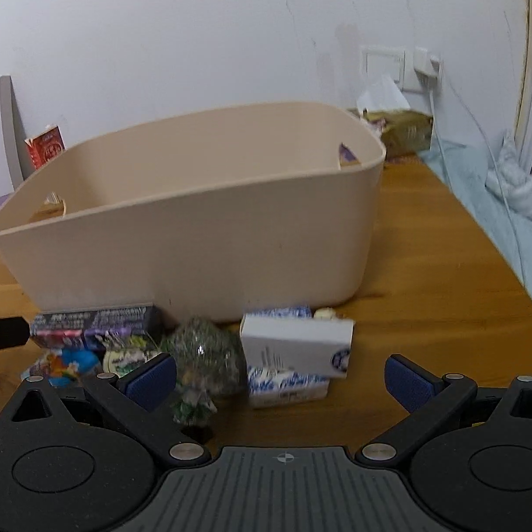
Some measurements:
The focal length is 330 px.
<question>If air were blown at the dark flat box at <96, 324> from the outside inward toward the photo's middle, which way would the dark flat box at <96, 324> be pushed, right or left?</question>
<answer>right</answer>
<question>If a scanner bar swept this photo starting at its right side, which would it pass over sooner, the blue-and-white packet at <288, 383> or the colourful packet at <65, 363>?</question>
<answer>the blue-and-white packet</answer>
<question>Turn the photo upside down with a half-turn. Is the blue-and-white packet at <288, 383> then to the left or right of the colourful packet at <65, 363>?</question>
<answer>left</answer>
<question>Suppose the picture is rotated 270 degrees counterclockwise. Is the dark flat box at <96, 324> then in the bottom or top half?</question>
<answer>top</answer>
